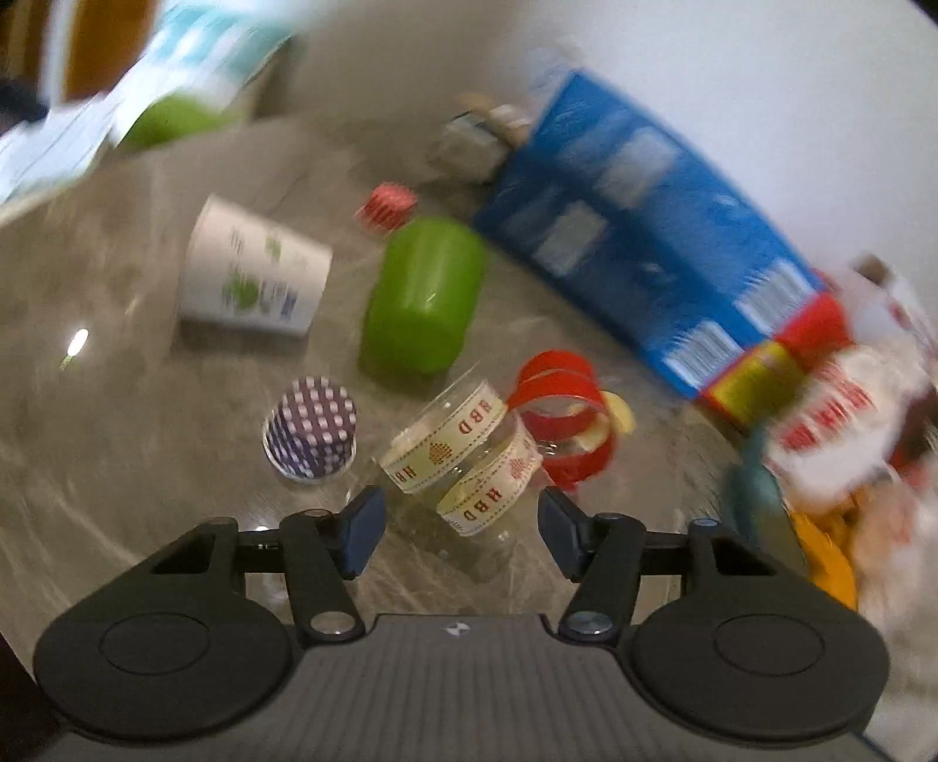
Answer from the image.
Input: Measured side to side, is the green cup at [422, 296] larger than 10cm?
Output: no
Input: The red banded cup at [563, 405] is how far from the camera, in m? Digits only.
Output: 0.236
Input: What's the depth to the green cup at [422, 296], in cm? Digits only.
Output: 24.6
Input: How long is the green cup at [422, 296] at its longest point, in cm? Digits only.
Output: 11.3
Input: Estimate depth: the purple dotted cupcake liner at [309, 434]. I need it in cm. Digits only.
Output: 19.3
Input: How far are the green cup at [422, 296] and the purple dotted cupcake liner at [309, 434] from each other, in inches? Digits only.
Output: 4.0
